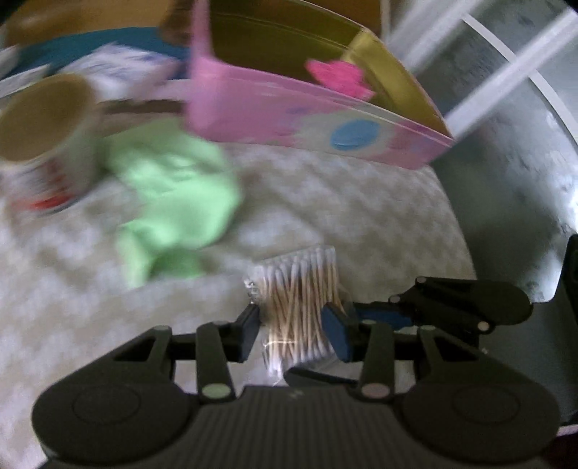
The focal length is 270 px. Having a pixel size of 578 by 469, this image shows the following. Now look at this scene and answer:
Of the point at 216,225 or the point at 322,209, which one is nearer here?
the point at 216,225

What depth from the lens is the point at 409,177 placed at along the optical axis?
0.30 meters

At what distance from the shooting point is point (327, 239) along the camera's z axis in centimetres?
20.5

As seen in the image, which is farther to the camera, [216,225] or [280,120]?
[280,120]

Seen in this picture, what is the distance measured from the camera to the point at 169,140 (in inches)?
6.70

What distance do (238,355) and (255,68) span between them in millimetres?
305

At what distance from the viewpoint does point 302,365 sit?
154mm

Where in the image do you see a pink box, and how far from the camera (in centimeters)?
(307, 115), 19.4 centimeters

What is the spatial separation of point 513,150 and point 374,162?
0.925 ft

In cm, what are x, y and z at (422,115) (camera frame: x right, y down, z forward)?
(19.0, -20.0, 34.0)

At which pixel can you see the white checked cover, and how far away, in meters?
[343,201], 0.229 meters

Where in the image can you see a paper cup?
(47, 137)

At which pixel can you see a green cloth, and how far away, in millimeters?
[173,198], 142 millimeters

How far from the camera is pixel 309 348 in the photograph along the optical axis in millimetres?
155

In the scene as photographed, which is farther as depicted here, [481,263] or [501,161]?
[481,263]

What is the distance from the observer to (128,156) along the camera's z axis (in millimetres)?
144

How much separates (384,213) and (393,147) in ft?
0.25

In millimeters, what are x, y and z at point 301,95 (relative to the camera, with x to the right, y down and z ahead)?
(4, -110, 171)

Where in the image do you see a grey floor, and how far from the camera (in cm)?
(506, 162), 33.1 cm

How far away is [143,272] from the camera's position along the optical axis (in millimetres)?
133

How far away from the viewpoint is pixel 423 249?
0.26m

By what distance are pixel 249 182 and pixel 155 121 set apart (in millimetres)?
96
